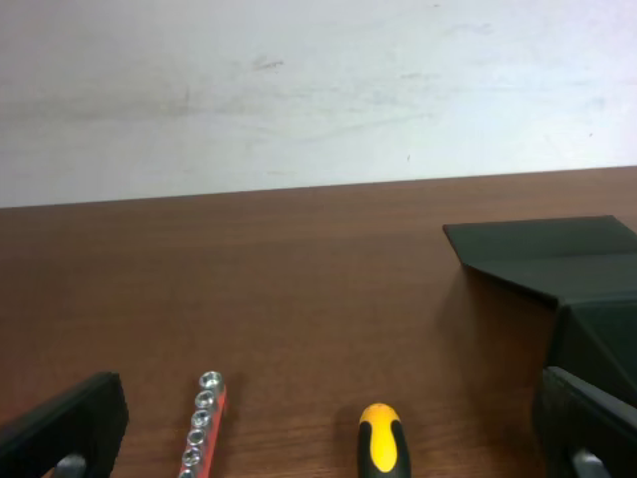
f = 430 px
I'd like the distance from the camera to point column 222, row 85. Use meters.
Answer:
approximately 0.541 m
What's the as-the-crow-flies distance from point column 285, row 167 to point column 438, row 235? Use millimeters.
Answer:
approximately 232 mm
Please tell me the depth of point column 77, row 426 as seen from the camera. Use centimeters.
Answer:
approximately 7.9 cm
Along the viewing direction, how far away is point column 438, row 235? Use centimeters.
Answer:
approximately 48.1 cm
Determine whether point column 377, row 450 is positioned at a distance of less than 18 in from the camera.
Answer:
yep
